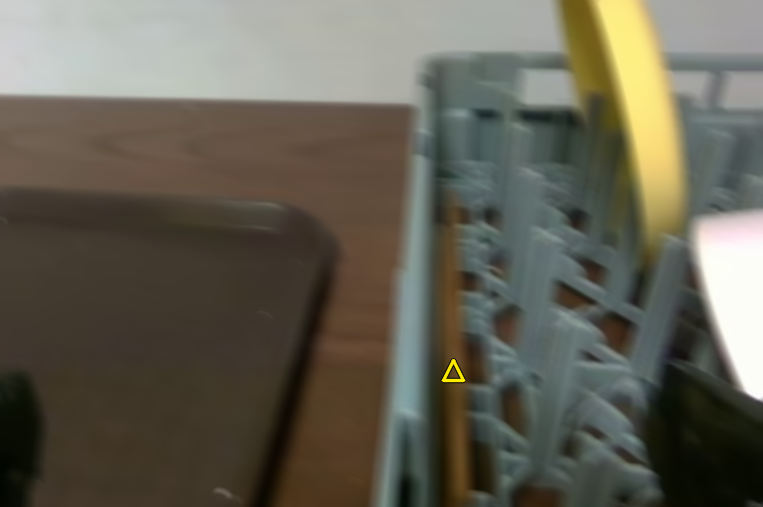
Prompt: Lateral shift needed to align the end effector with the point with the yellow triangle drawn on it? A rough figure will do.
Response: Right by 6 cm

